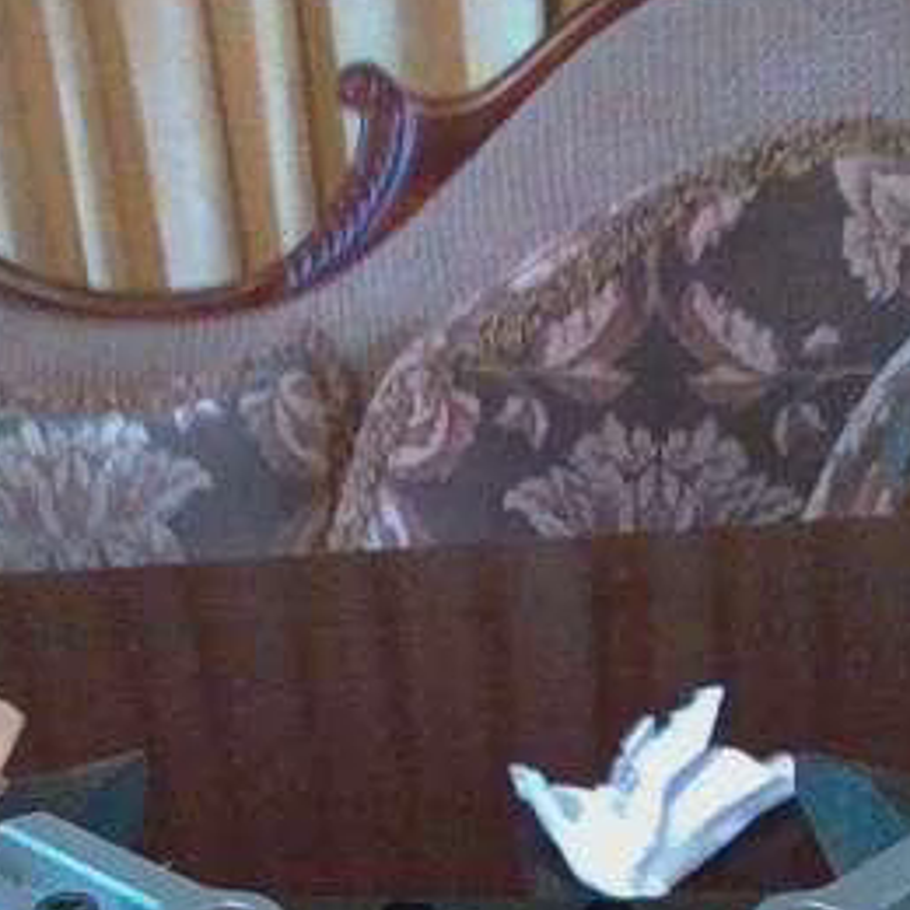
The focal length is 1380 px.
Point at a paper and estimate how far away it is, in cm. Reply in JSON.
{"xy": [677, 796], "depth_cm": 37.3}
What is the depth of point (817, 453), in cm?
145.5
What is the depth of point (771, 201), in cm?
144.3
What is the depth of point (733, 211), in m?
1.453
